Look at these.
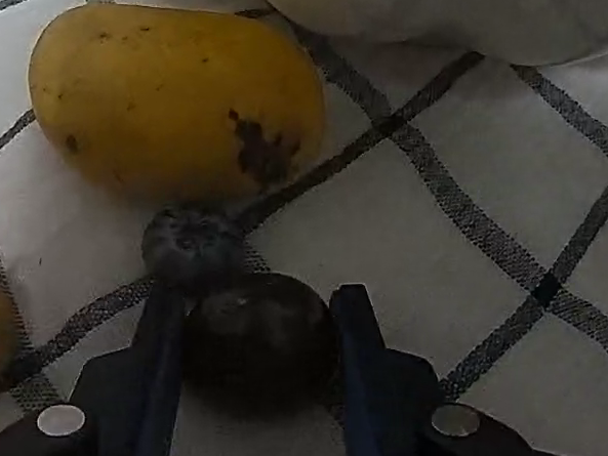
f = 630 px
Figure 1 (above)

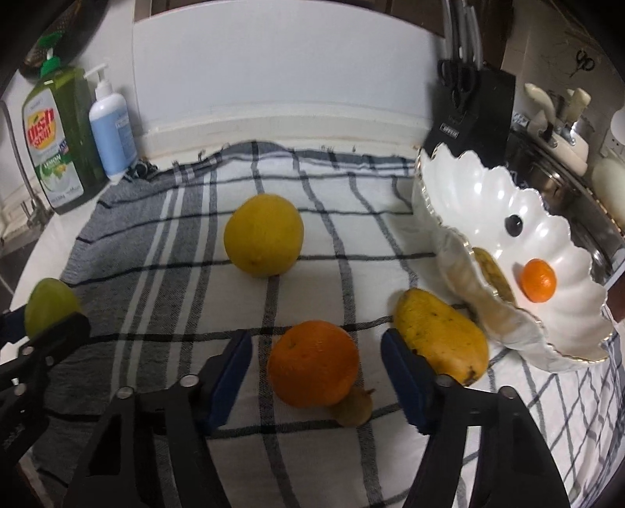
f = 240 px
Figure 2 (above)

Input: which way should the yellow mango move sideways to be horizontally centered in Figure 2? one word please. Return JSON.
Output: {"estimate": "left"}
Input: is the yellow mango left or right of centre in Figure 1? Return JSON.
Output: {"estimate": "left"}
